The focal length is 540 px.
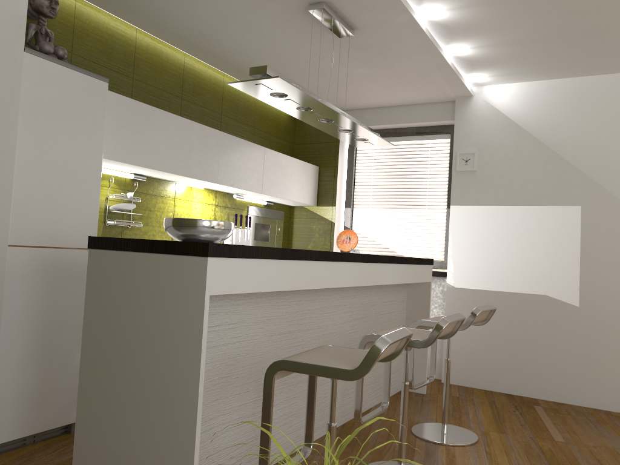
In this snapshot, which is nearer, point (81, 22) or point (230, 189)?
point (81, 22)

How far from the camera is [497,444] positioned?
3351 millimetres

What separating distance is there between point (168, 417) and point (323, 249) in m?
3.84

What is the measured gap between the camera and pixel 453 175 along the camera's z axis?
5034mm

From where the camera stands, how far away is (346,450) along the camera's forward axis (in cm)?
308

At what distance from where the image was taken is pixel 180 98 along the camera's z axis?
441 cm

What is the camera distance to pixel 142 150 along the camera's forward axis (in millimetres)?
3631

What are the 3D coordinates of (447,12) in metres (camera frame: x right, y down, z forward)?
(0.90, -1.45, 3.53)

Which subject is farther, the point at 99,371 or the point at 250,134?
the point at 250,134

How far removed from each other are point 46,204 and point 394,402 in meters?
2.84

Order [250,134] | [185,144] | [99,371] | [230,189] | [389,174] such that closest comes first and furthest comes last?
[99,371] < [185,144] < [230,189] < [250,134] < [389,174]

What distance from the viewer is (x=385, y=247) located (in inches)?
222

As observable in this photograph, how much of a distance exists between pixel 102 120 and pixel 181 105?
4.32 feet

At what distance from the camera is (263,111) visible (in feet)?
17.9

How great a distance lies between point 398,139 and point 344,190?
80 centimetres

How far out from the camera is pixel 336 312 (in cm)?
342

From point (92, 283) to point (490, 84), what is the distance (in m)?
3.99

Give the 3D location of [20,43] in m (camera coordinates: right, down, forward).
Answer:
(-1.47, -0.96, 2.72)

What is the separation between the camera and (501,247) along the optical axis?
15.7 ft

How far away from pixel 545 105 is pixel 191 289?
3.89 m

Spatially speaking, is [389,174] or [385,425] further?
[389,174]

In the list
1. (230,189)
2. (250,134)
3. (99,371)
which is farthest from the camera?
(250,134)

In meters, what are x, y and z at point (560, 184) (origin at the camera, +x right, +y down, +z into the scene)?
(2.14, -0.41, 4.58)
